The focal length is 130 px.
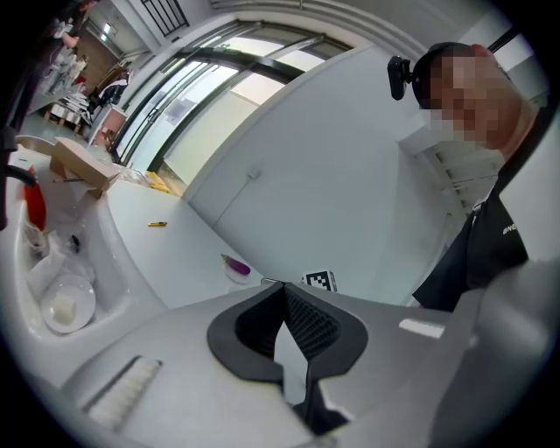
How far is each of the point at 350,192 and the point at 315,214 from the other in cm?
32.6

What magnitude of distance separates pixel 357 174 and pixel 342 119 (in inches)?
20.41

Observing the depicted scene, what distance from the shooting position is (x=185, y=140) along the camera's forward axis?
4.245 feet

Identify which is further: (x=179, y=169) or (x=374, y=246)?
(x=179, y=169)

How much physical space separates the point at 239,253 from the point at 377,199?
116.8 centimetres

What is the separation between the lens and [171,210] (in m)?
0.64

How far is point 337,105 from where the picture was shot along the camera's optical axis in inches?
36.02

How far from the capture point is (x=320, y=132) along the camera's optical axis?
923mm

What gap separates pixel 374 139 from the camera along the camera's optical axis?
0.92m

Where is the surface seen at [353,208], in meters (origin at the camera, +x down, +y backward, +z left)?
(-0.092, -0.931, -0.542)

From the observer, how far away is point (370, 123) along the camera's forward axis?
913 millimetres

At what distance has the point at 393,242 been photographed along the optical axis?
3.077 feet

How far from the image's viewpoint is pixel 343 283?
0.94 metres

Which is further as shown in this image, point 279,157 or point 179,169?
point 179,169

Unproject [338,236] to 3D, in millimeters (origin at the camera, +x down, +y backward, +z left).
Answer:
(118, -935, -421)

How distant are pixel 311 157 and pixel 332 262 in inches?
31.88

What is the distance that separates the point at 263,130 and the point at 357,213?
97.6 cm

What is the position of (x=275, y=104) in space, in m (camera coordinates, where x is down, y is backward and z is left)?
(-1.004, -0.922, 0.055)

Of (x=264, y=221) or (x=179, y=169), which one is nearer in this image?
(x=264, y=221)

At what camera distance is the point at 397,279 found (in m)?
0.95

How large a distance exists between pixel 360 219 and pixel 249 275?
0.87 meters
